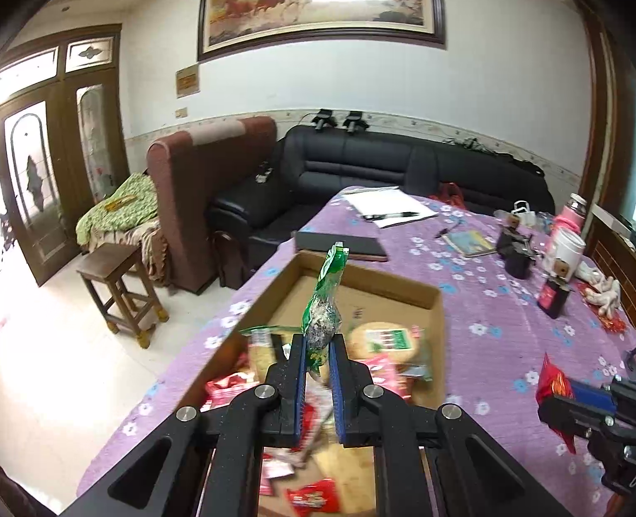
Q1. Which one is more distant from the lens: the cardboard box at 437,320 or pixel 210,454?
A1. cardboard box at 437,320

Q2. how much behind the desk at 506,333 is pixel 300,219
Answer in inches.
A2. 42.5

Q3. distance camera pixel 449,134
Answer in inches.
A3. 53.5

